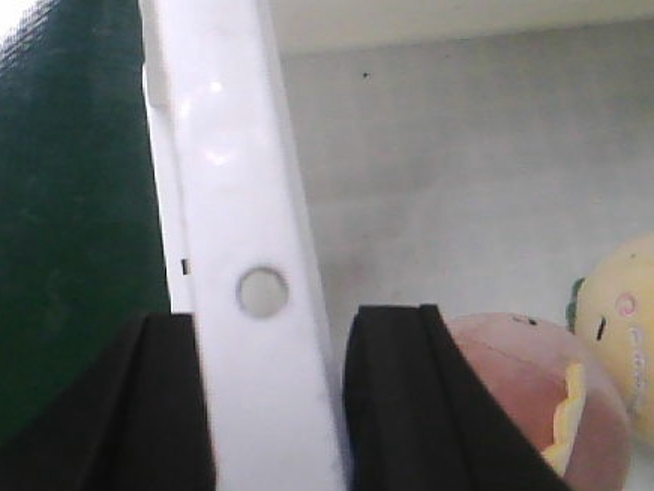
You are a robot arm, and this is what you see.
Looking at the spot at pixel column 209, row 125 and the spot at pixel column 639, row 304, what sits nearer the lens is the spot at pixel column 209, row 125.
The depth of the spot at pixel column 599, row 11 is 35.8 cm.
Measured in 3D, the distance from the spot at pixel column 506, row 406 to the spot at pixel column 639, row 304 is 7.2 cm.
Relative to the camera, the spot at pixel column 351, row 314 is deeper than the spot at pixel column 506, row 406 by 7.4 cm.
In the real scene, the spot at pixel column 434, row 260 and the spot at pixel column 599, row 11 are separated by 14.7 cm, point to point.
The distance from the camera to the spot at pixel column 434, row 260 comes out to 33.8 cm.
